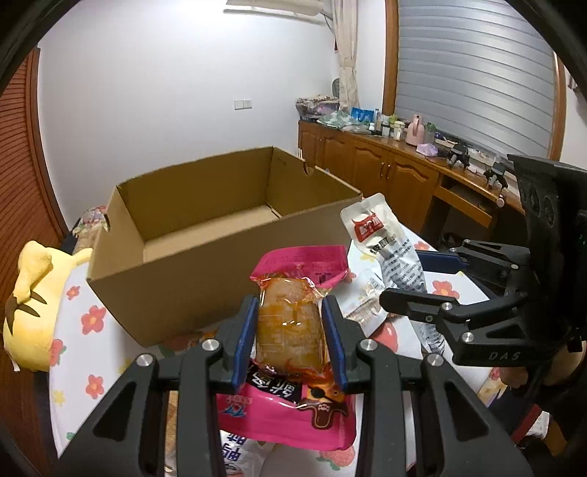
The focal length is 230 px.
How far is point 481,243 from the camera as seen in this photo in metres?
0.142

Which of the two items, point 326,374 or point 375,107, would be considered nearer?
point 326,374

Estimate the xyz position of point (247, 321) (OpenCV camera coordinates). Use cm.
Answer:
(-2.0, 3.5, 9.5)

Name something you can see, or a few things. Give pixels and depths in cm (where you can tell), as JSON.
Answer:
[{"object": "wooden cabinet", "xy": [396, 173], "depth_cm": 129.5}, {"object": "open cardboard box", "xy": [206, 239]}, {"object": "yellow plush toy", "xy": [33, 305]}]

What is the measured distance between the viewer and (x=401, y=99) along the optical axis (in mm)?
1453

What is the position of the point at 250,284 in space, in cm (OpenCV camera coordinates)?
(-4.4, 4.5, 24.2)

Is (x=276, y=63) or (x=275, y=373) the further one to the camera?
(x=276, y=63)

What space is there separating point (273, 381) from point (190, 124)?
205.4 cm

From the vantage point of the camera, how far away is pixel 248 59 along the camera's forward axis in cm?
147.6

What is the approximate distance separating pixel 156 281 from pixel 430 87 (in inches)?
78.22

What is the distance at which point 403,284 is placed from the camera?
14.1cm

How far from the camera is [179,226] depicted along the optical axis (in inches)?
15.37

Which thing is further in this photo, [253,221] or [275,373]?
[253,221]

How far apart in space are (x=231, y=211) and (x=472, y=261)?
40.8cm

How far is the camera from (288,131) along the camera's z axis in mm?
2104

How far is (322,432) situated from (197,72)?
6.970ft

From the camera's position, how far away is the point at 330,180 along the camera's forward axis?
0.961ft

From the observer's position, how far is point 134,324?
0.184 m
